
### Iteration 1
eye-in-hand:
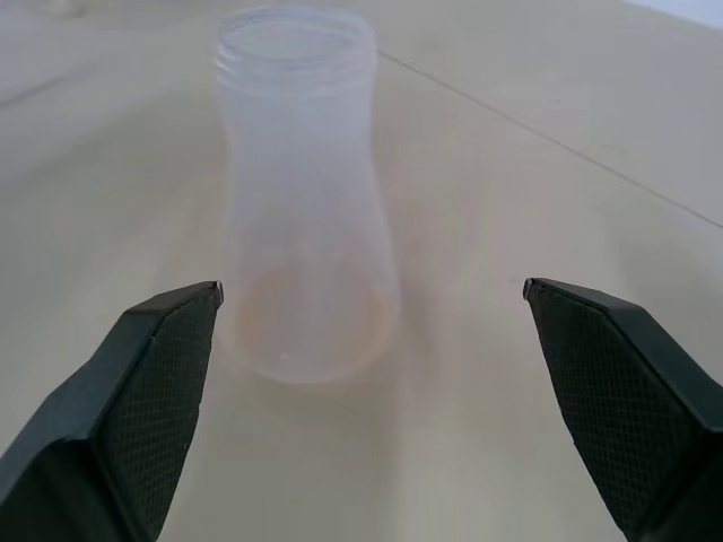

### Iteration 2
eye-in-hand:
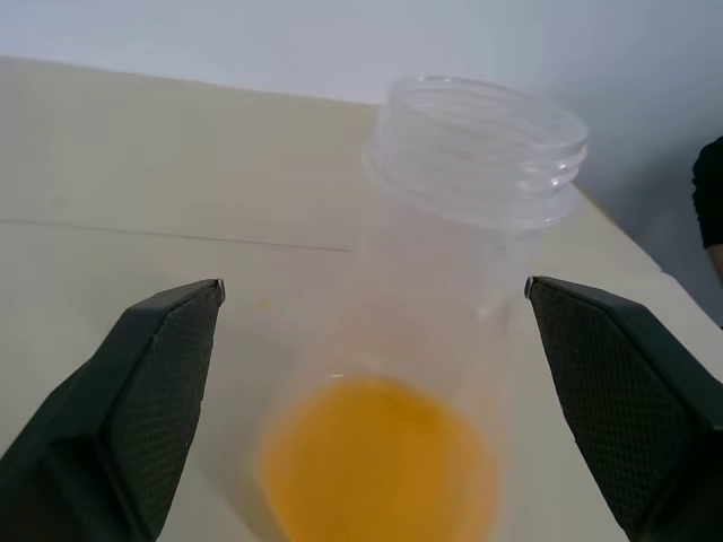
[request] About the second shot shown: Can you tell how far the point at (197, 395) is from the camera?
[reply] 8.3 cm
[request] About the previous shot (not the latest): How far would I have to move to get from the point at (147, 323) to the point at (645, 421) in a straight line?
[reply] 7.6 cm
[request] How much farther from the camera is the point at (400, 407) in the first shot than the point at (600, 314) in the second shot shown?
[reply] 10.0 cm
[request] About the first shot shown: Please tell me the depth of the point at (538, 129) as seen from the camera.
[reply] 32.2 cm
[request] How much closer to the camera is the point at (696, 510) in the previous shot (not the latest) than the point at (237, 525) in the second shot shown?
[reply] 9.4 cm
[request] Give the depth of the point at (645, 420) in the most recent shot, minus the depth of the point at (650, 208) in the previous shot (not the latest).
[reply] -21.1 cm
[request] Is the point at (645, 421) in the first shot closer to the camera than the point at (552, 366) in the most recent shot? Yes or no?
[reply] yes
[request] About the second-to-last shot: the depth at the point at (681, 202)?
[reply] 27.8 cm
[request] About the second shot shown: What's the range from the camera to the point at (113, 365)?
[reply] 6.1 cm
